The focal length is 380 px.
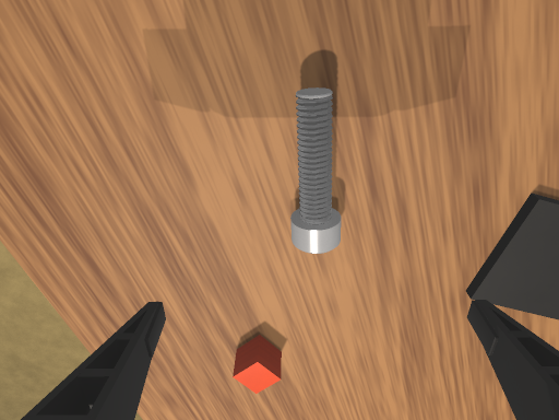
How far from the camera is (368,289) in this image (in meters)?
0.284

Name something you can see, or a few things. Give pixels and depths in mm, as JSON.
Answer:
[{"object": "block", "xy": [258, 364], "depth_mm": 287}, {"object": "bolt", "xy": [314, 174], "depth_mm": 214}, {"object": "tile", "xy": [524, 263], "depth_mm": 259}]

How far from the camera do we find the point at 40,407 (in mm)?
83

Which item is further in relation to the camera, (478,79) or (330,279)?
(330,279)

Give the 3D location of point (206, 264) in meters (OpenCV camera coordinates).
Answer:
(-0.052, 0.039, 0.275)

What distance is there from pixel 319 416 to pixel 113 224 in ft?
0.841

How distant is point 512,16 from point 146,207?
0.235 meters

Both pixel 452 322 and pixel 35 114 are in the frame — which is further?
pixel 452 322

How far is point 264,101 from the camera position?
0.715 feet

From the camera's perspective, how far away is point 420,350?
12.36 inches

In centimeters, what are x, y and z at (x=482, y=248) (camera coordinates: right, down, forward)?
(14.0, 2.7, 26.5)

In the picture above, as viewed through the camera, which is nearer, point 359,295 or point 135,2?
point 135,2

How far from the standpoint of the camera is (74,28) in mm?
201

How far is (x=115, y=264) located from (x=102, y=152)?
0.085 meters

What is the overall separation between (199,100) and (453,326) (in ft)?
0.828

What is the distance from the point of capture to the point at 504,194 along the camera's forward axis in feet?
0.801

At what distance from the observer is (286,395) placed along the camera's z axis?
13.57 inches

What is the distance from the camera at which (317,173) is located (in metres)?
0.213
